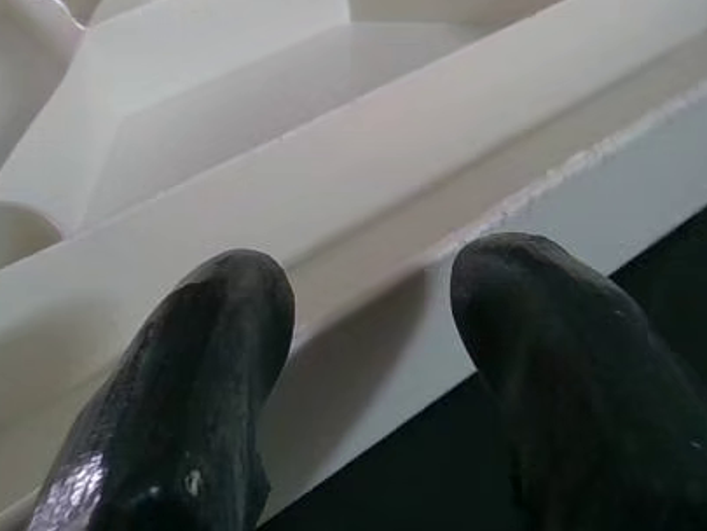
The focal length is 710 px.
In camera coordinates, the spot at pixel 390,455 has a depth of 12.0 cm.
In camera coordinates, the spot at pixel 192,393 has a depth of 6.6 cm.
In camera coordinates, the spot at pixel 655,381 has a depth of 6.5 cm.
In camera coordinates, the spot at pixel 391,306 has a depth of 11.1 cm.
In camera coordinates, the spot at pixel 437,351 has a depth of 12.1 cm.
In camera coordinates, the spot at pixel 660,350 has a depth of 7.1 cm.
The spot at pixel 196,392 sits 6.6 cm from the camera.
